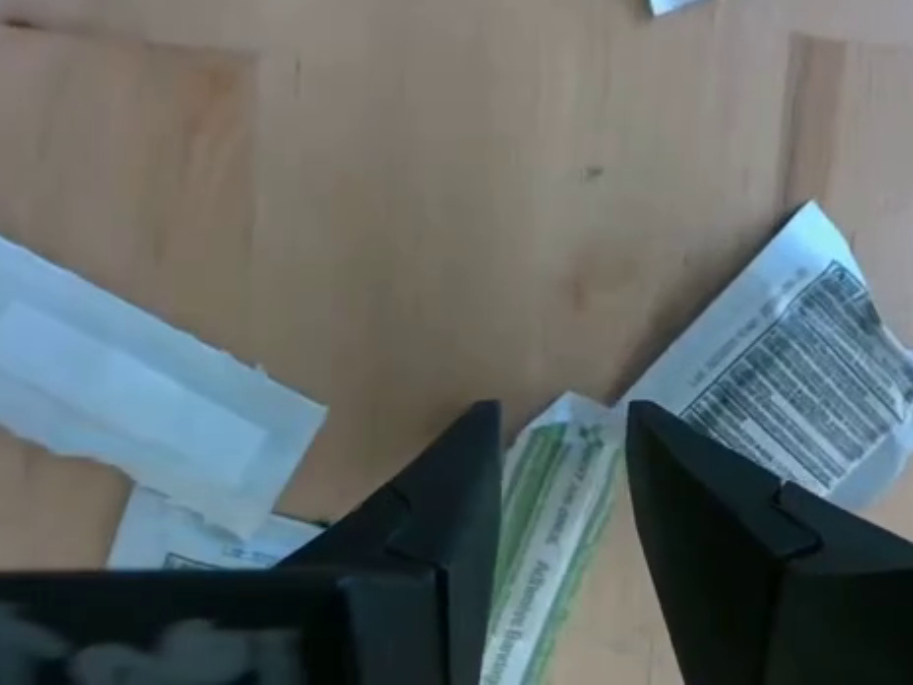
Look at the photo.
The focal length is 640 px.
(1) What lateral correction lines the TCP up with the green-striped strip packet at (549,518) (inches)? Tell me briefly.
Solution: 0.2 in to the left.
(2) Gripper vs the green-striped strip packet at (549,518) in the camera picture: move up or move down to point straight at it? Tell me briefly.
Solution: Head down to aim at the green-striped strip packet at (549,518).
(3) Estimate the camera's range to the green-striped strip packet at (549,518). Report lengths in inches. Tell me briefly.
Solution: 4.4 in or so.
